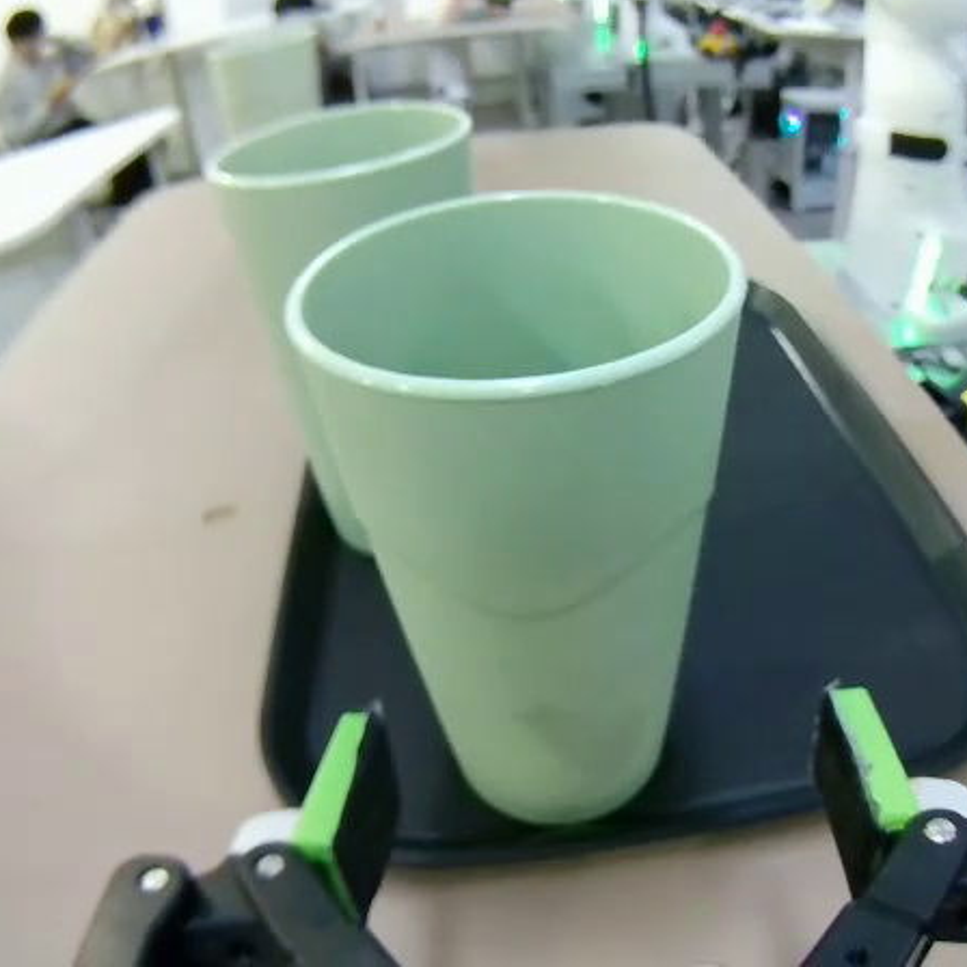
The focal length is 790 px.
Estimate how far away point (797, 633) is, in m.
0.263
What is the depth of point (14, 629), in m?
0.287
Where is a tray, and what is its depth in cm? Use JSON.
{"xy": [840, 573], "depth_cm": 28.4}
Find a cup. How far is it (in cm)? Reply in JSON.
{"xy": [519, 352], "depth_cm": 19.5}
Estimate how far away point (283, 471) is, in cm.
36.4
